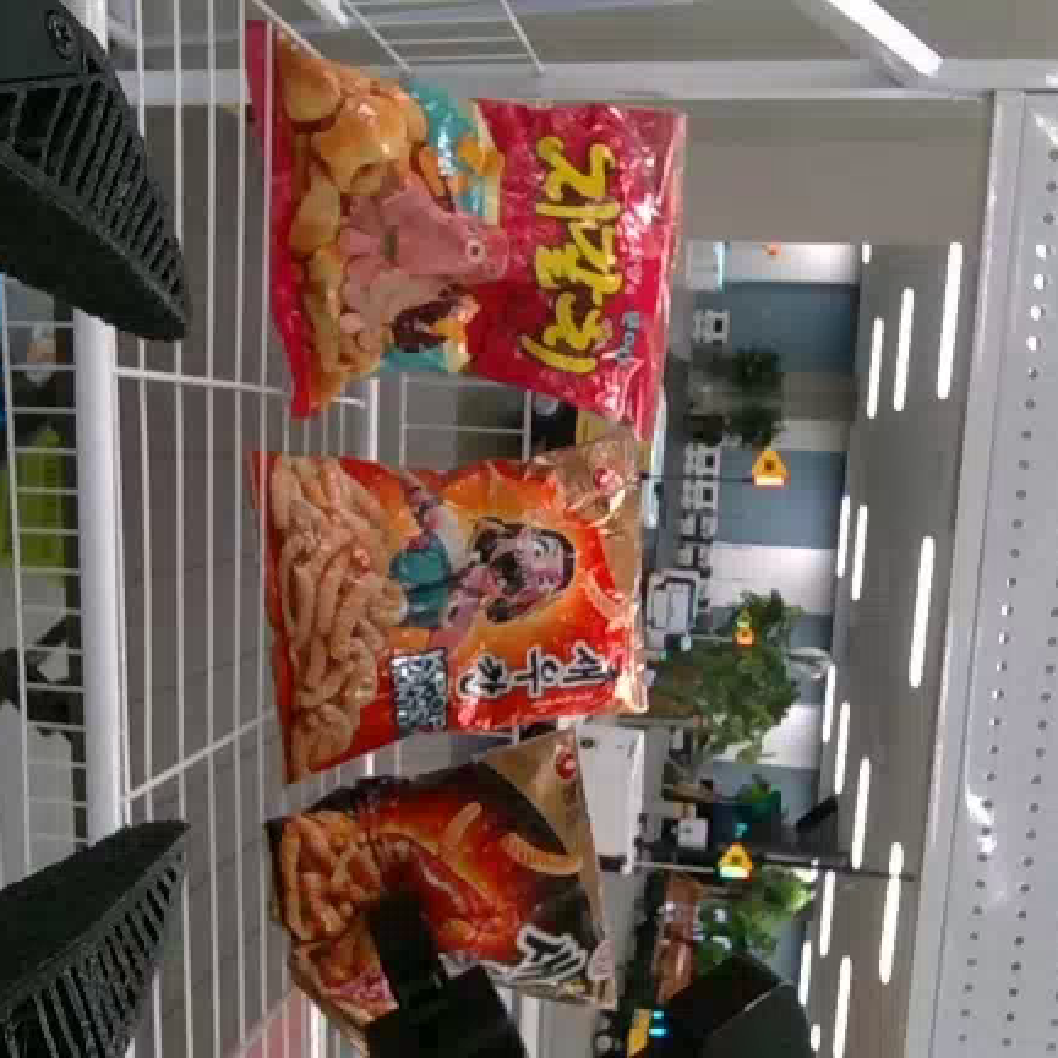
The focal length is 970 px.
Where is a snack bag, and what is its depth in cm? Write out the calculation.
Location: (464, 598)
Edges: (271, 618), (638, 596)
Apparent size = √((638 − 271)² + (618 − 596)²) = 368 px
Real size ≈ 20.0 cm
Depth = focal length × real size ÷ apparent size = 970 × 20.0 ÷ 368 = 52.7 cm
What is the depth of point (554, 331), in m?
0.48
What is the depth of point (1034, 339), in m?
0.51
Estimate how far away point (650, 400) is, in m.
0.54
